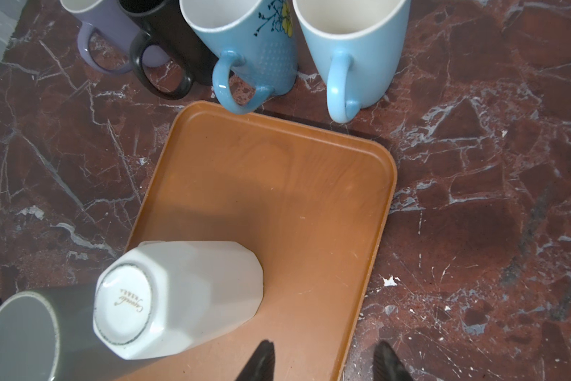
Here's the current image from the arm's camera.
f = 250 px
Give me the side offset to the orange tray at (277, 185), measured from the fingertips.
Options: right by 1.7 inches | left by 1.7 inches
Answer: left by 1.7 inches
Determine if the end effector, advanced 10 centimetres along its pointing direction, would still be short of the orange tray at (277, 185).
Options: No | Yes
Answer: Yes
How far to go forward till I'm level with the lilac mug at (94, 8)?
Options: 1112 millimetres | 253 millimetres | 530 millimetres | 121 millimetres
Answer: 253 millimetres
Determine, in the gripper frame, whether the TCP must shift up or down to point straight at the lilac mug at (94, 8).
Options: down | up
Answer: up
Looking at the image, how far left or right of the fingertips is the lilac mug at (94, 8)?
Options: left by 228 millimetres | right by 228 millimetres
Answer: left by 228 millimetres
